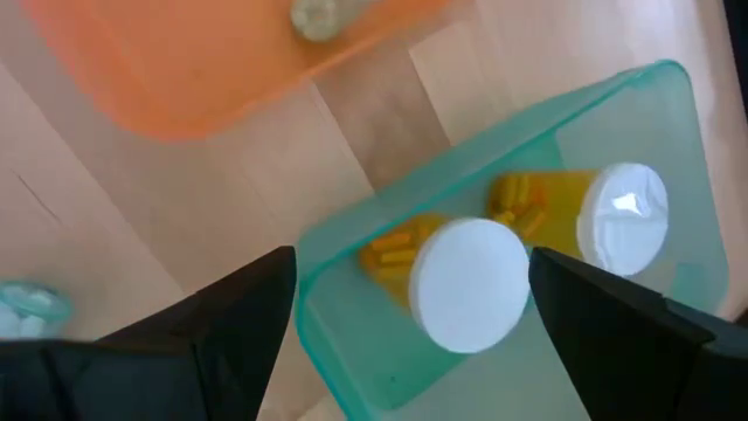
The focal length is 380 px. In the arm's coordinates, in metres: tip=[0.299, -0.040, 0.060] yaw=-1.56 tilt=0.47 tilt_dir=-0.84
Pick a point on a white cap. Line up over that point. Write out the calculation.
White cap: at (469, 292)
Spot straight below the gripper: (339, 240)
Error right in the picture ≈ 0.027 m
Error up in the picture ≈ -0.010 m
Picture right, in the arm's axes = (cos(yaw), sin(yaw)) = (cos(-1.56), sin(-1.56)) = (0.011, -1.000)
Picture up, in the arm's axes = (-sin(yaw), cos(yaw)) = (1.000, 0.011)
Move = error right × picture right + error up × picture up = 0.027 × (0.011, -1.000) + (-0.010) × (1.000, 0.011) = (-0.010, -0.027) m
New position = tip + move = (0.299, -0.040) + (-0.010, -0.027) = (0.289, -0.067) m
Distance to move = √((-0.010)² + (-0.027)²) = 0.029 m
Lined up before the move (within 0.02 m)? 0.029 ≥ 0.02, so no
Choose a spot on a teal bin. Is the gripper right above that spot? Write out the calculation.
Teal bin: at (624, 121)
Spot straight below the gripper: (339, 240)
Error right in the picture ≈ 0.199 m
Error up in the picture ≈ 0.070 m
Picture right, in the arm's axes = (cos(yaw), sin(yaw)) = (cos(-1.56), sin(-1.56)) = (0.011, -1.000)
Picture up, in the arm's axes = (-sin(yaw), cos(yaw)) = (1.000, 0.011)
Move = error right × picture right + error up × picture up = 0.199 × (0.011, -1.000) + 0.070 × (1.000, 0.011) = (0.072, -0.198) m
New position = tip + move = (0.299, -0.040) + (0.072, -0.198) = (0.371, -0.238) m
Distance to move = √(0.072² + (-0.198)²) = 0.211 m
Lined up (within 0.02 m)? 0.211 ≥ 0.02, so no
